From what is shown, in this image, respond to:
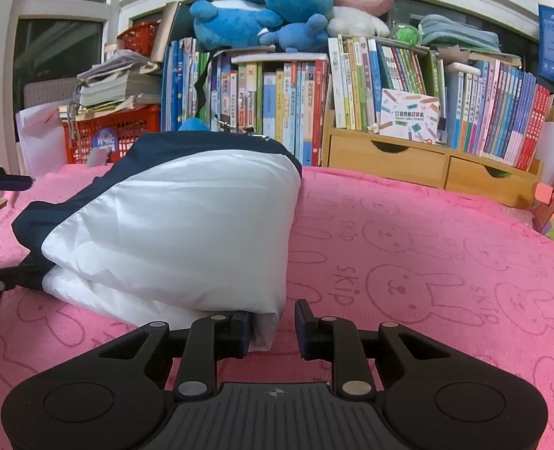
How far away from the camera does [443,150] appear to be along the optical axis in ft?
1.475

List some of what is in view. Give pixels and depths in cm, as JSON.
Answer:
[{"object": "wooden box", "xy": [430, 162], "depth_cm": 46.3}, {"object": "pink towel", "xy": [419, 266], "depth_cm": 24.0}, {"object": "red basket", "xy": [120, 129], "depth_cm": 57.2}]

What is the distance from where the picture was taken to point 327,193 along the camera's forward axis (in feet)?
1.356

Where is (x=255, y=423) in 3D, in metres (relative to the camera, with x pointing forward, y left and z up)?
(0.045, 0.004, -0.039)

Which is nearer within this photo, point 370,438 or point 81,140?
point 370,438

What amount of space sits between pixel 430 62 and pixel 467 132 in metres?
0.164

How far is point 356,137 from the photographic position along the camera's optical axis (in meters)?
0.491

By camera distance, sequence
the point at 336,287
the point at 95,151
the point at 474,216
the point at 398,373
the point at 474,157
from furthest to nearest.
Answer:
the point at 95,151, the point at 474,157, the point at 474,216, the point at 336,287, the point at 398,373

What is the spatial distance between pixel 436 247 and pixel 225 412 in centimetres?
29.6

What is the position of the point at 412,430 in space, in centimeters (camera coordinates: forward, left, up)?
(3.9, -2.7, -4.0)

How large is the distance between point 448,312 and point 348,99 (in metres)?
0.476

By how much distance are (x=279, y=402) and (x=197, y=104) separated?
598mm

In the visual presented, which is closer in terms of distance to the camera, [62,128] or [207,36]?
[207,36]

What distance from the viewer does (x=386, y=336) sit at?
0.257ft

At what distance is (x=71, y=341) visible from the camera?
13.6 centimetres

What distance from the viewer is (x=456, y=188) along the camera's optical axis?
45.8cm

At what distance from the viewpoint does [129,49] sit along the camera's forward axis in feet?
1.680

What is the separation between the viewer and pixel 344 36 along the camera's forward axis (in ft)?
1.557
